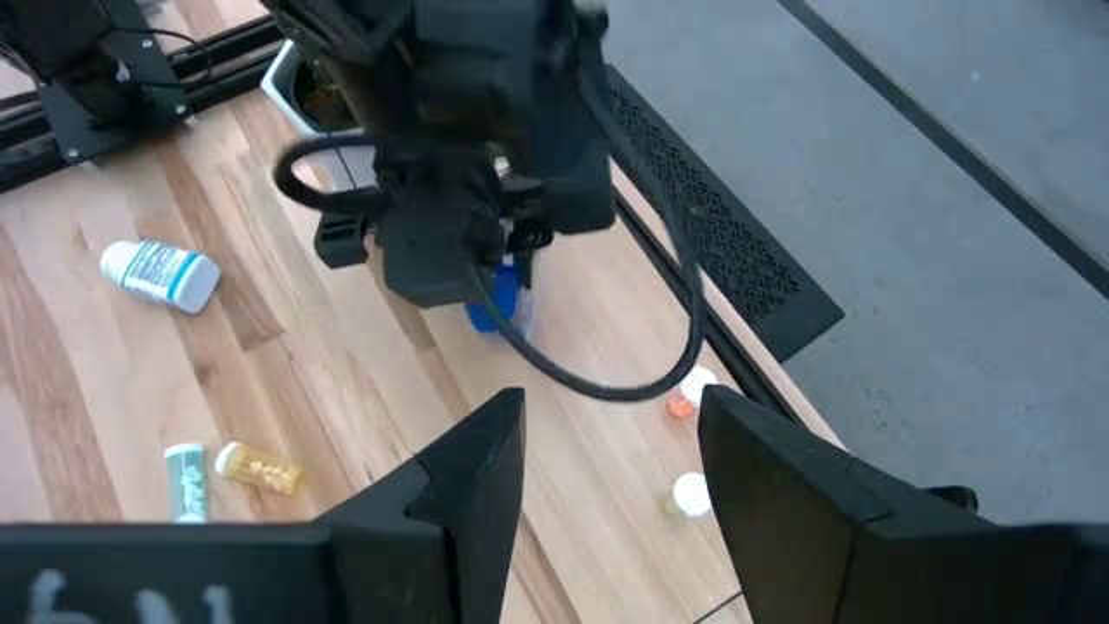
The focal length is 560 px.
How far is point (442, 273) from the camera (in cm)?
28.1
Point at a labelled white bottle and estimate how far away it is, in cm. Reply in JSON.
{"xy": [160, 274], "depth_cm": 48.8}
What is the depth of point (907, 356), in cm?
142.1
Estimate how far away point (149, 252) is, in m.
0.496
